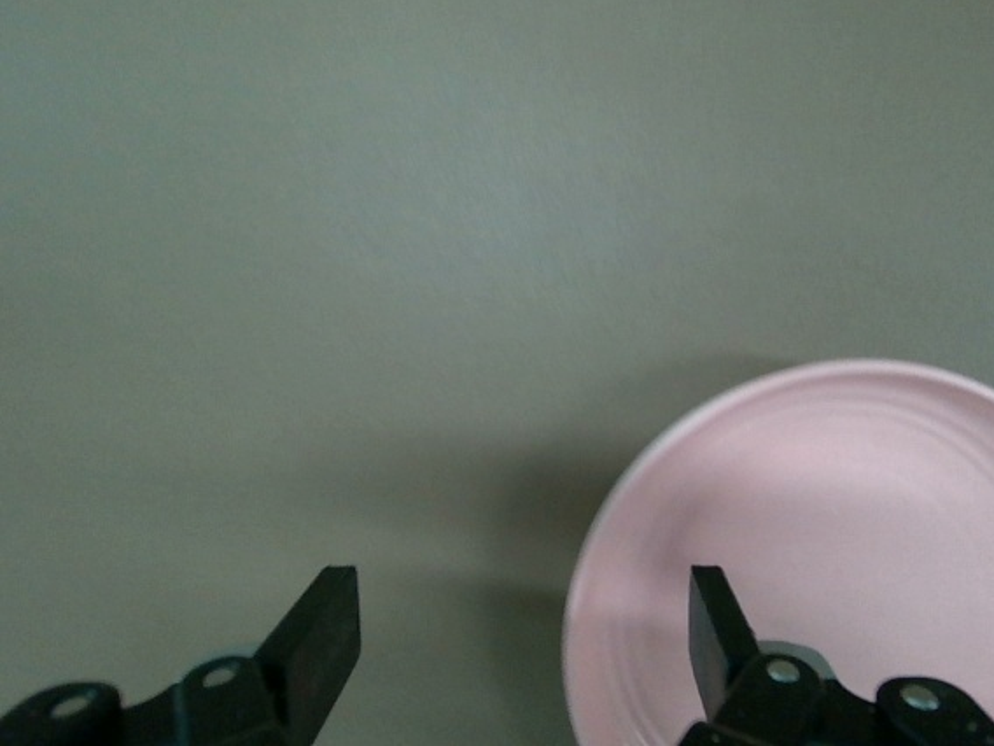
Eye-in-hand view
Gripper needs to go left or right to reach the pink plate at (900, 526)? Answer: right
How deep is the pink plate relative to the fingertips, in the gripper's pointing direction (centimeters)? Just the number. Answer: 8.4
